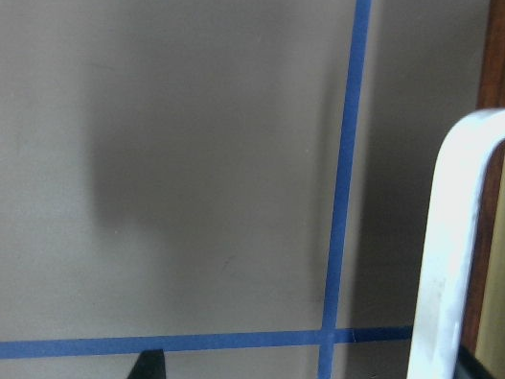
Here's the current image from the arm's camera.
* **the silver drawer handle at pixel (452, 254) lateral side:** right
